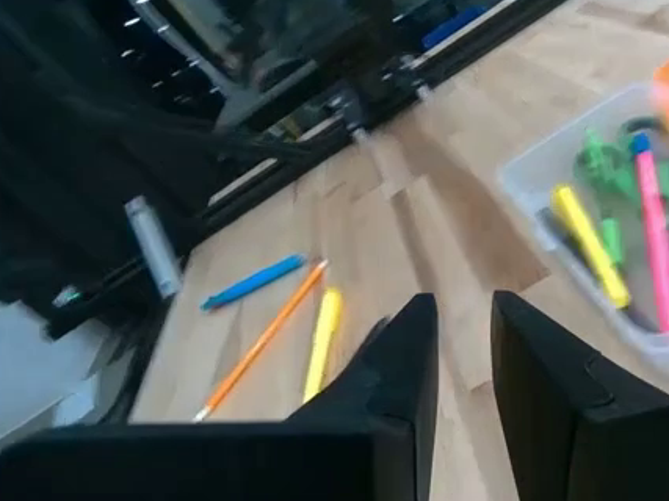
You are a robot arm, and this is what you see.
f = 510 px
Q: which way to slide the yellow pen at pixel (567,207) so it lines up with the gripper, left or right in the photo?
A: left
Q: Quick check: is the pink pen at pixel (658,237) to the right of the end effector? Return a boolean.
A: true
